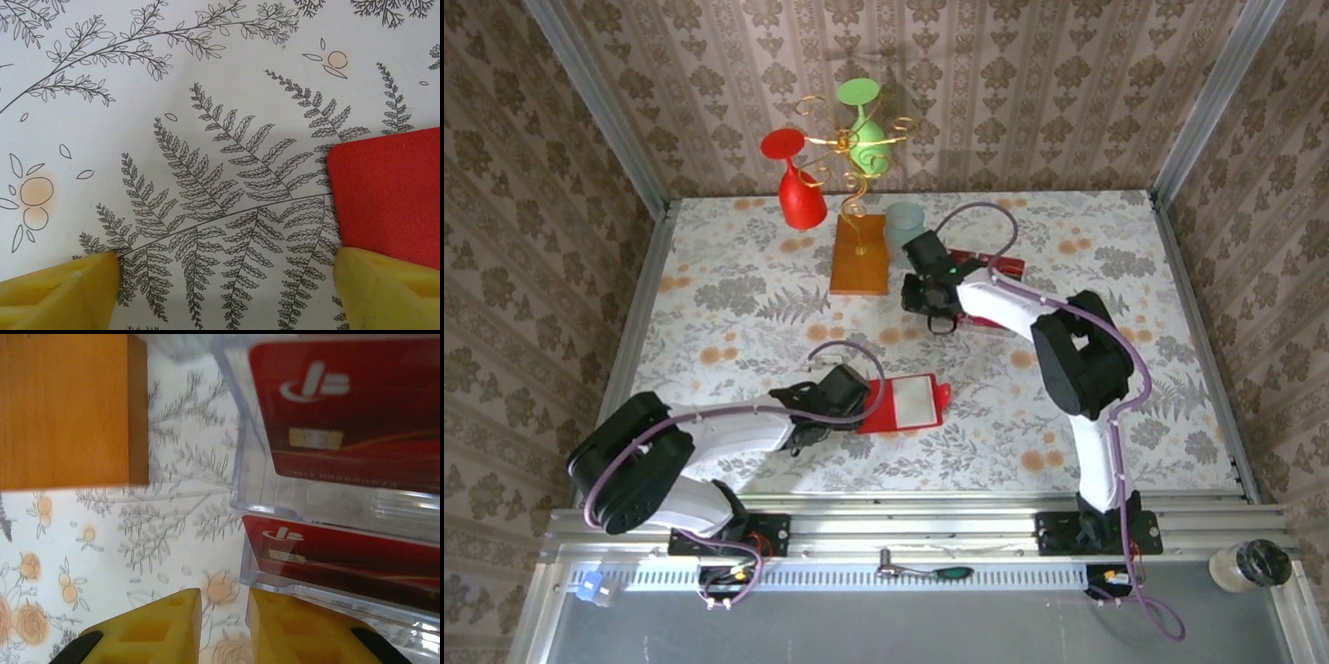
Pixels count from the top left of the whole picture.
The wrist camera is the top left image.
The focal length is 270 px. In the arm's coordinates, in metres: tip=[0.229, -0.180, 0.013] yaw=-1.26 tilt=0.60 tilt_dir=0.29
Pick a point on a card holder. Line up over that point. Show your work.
Card holder: at (389, 192)
Spot straight below the gripper: (227, 262)
Gap right in the image: about 0.057 m
Gap up in the image: about 0.024 m
Image right, in the arm's axes = (cos(yaw), sin(yaw)) = (cos(-1.26), sin(-1.26)) = (0.306, -0.952)
Image up, in the arm's axes = (-sin(yaw), cos(yaw)) = (0.952, 0.306)
Move = gap right * image right + gap up * image up = 0.057 * (0.306, -0.952) + 0.024 * (0.952, 0.306) = (0.040, -0.047) m
Goal = tip + move = (0.229, -0.180) + (0.040, -0.047) = (0.269, -0.227) m
Distance to move = sqrt(0.040^2 + (-0.047)^2) = 0.062 m
Lined up to begin with (within 0.02 m)? 0.062 >= 0.02, so no
